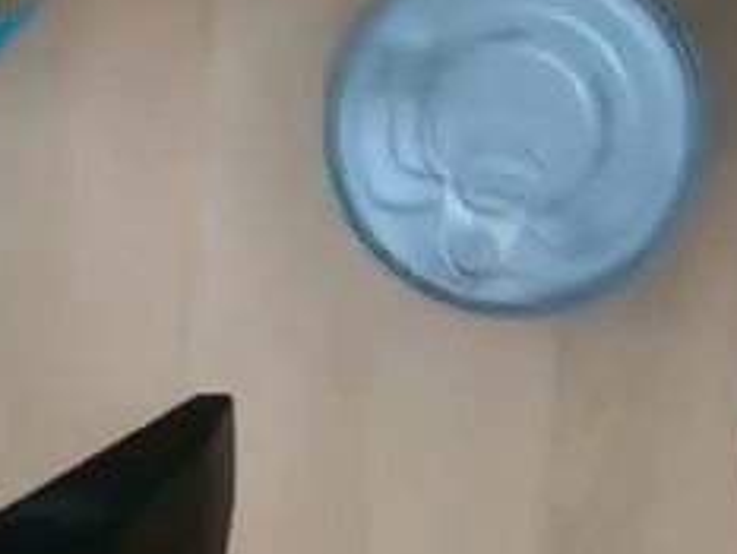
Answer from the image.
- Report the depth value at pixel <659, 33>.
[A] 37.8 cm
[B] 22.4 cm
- B
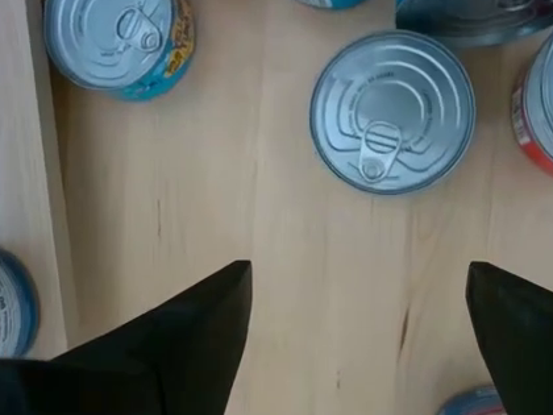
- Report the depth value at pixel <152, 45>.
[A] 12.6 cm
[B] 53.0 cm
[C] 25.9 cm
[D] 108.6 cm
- C
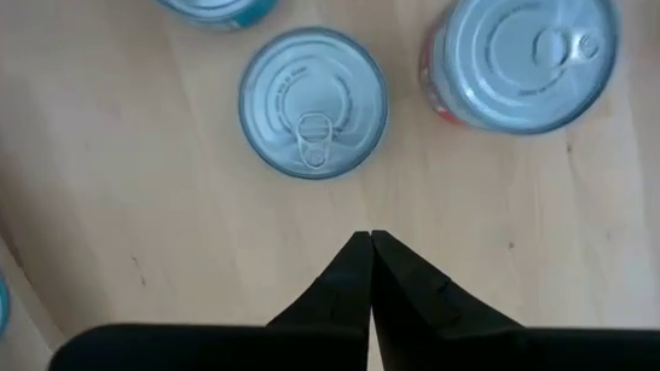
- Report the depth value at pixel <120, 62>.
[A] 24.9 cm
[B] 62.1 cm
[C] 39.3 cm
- A
